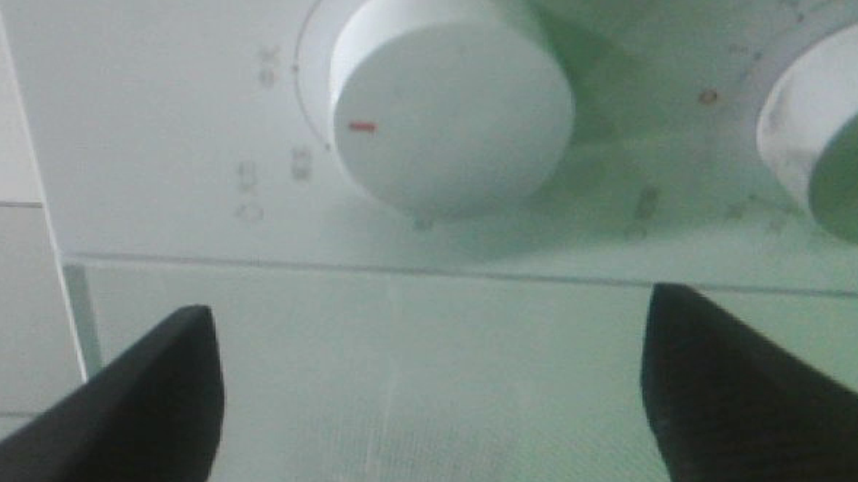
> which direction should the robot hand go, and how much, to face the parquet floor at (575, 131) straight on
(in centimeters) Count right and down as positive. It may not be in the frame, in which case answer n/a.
n/a
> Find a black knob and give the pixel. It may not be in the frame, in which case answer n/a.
n/a
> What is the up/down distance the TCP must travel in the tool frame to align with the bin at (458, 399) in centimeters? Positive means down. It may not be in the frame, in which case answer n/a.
n/a
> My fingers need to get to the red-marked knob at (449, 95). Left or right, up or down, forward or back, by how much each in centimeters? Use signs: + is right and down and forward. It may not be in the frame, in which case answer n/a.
(+0.5, -4.3, +0.0)
